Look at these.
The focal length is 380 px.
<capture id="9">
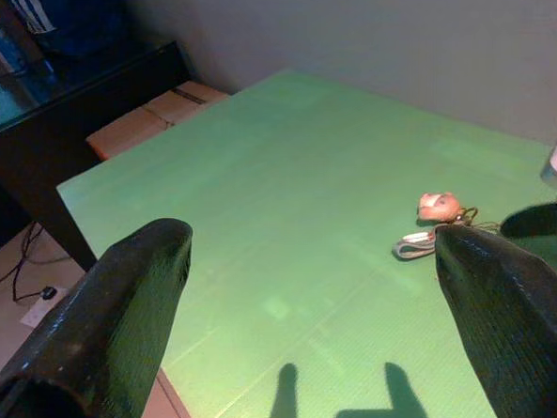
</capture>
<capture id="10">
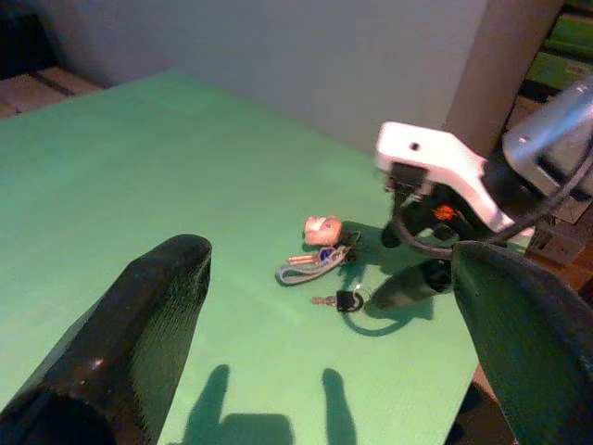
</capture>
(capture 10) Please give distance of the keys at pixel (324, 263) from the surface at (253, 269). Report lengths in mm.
approx. 64 millimetres
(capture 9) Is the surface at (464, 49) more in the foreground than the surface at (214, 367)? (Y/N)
N
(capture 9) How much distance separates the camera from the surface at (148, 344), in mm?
approx. 76 millimetres
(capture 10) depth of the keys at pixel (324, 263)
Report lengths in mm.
approx. 339 millimetres
